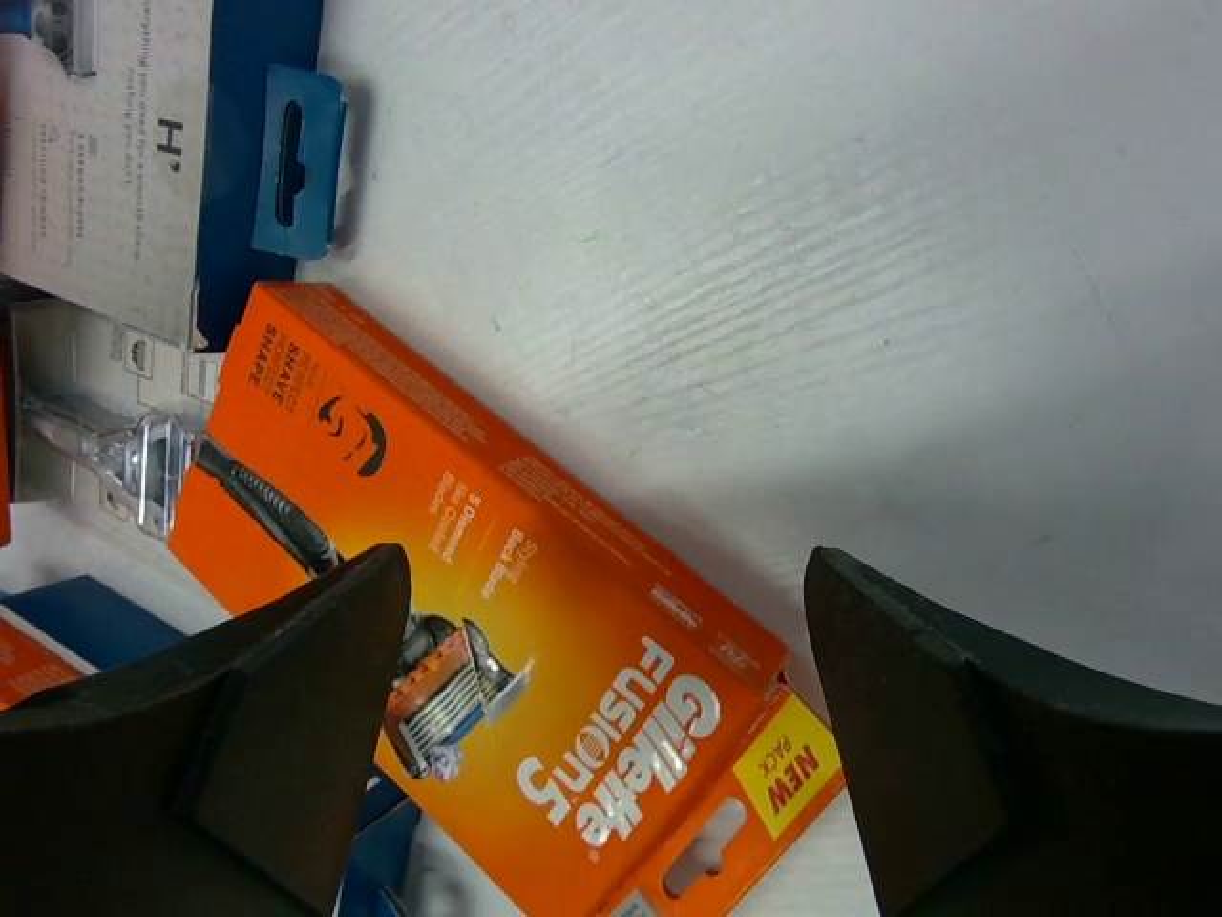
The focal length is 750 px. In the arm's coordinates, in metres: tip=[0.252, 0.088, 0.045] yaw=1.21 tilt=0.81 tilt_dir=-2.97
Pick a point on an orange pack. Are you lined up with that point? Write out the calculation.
Orange pack: pixel (587, 705)
Spot straight below the gripper: (682, 499)
Offset right in the picture ≈ -0.012 m
Offset up in the picture ≈ -0.047 m
Picture right, in the arm's axes = (cos(yaw), sin(yaw)) = (cos(1.21), sin(1.21)) = (0.353, 0.936)
Picture up, in the arm's axes = (-sin(yaw), cos(yaw)) = (-0.936, 0.353)
Move = offset right · picture right + offset up · picture up = -0.012 · (0.353, 0.936) + (-0.047) · (-0.936, 0.353) = (0.040, -0.028) m
New position = tip + move = (0.252, 0.088) + (0.040, -0.028) = (0.292, 0.060) m
Length of the move = √(0.040² + (-0.028)²) = 0.049 m
Lined up (within 0.02 m)? 0.049 ≥ 0.02, so no
